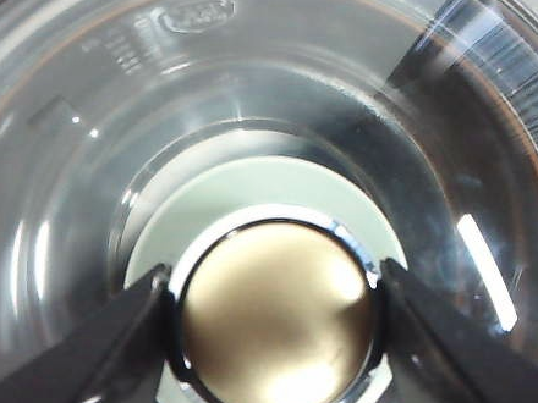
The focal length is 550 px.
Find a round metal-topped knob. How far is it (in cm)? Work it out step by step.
Position in the image: (276, 308)
Edges: (181, 322), (373, 322)
Span in the image = 373 − 181 = 192 px
Actual span ≈ 3.8 cm
Depth = focal length × actual span ÷ span in the image = 550 × 3.8 ÷ 192 = 10.9 cm
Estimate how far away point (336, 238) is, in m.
0.115
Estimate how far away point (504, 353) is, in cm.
8.7
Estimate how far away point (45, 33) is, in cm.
17.4
